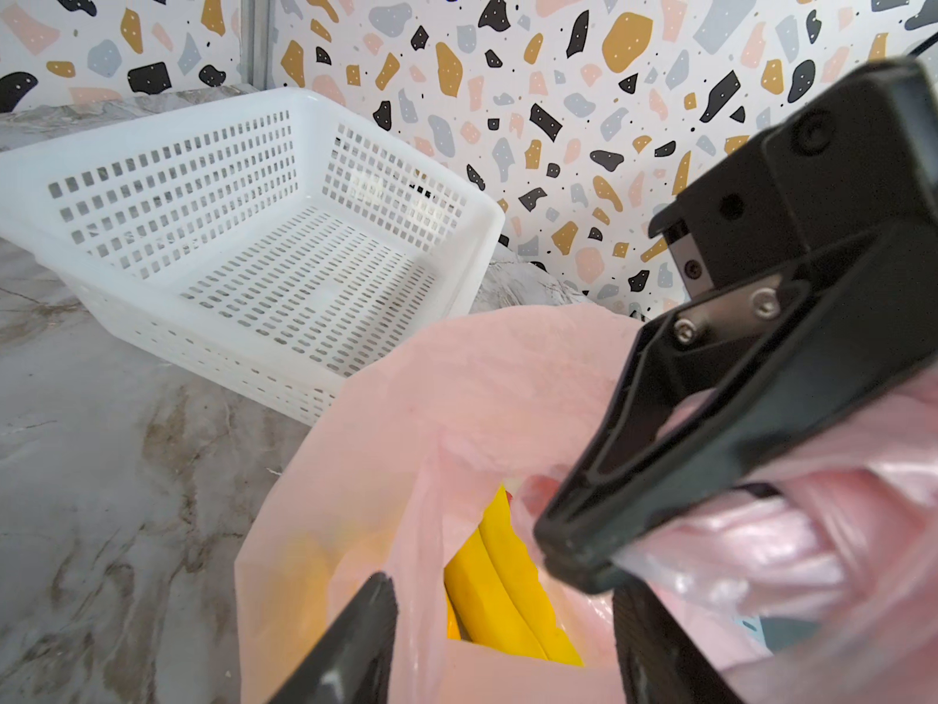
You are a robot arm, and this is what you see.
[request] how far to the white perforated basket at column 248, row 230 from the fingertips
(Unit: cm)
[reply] 43.5 centimetres
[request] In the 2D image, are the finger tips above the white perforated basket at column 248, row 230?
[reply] no
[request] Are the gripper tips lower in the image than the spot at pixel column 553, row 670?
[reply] no
